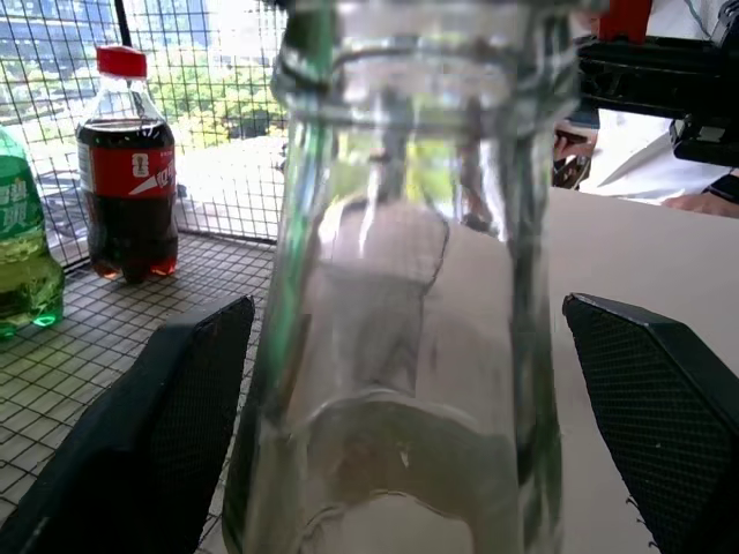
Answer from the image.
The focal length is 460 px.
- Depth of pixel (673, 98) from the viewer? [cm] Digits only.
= 15.5
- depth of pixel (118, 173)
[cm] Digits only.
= 30.2
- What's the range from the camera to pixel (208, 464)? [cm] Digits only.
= 6.8
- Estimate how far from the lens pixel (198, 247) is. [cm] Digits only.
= 38.8
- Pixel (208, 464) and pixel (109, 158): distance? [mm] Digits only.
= 295
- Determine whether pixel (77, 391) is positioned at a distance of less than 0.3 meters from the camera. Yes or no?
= yes
